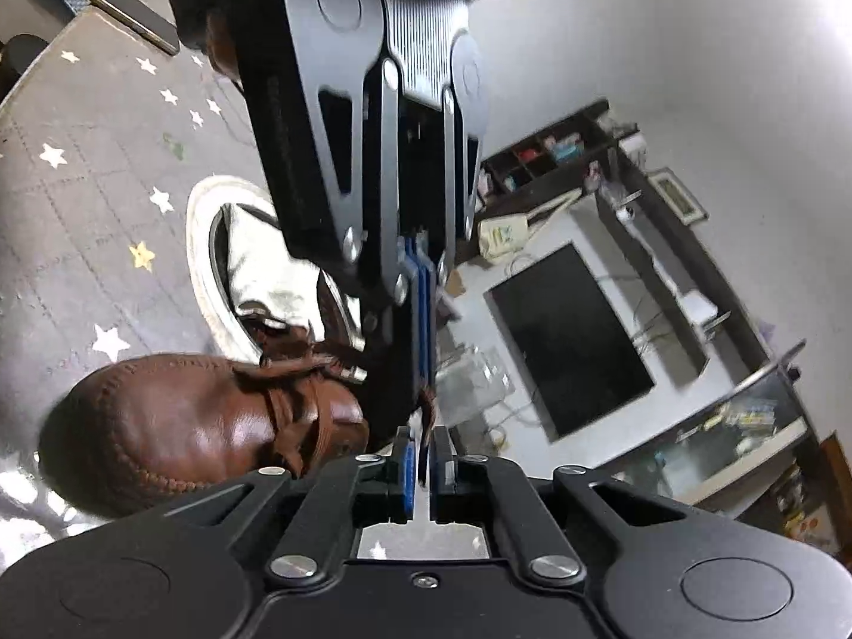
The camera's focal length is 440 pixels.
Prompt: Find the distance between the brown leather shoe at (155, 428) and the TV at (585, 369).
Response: roughly 253.4 cm

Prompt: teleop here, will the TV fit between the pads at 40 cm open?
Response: no

